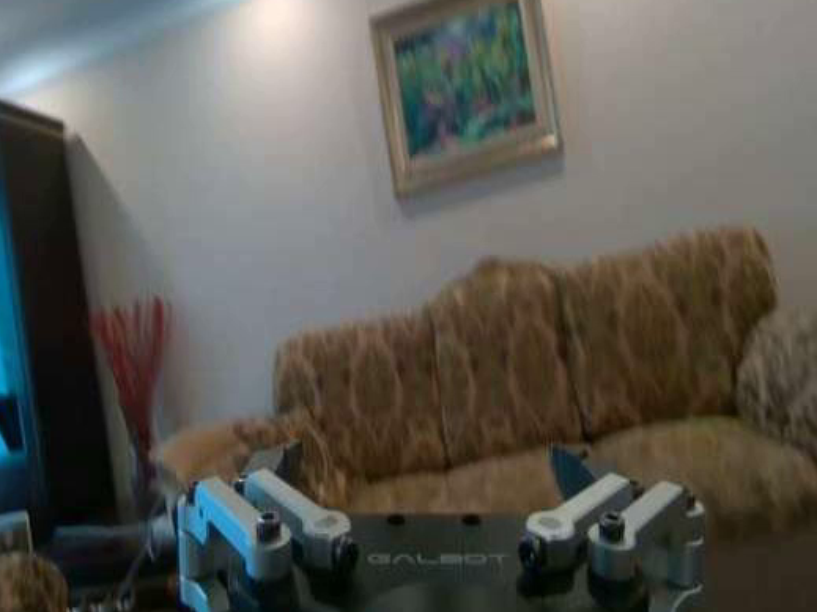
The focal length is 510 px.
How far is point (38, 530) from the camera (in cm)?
236.1
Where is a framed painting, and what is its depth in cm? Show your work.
Position in the image: (462, 52)
Edges: (381, 92), (549, 65)
Size in the image = sqrt((549 - 381)**2 + (92 - 65)**2) = 170 px
Real size ~ 77.4 cm
Distance = focal length * real size / size in the image = 510 * 77.4 / 170 = 232.2 cm
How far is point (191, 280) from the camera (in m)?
2.70
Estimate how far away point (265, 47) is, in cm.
260.4
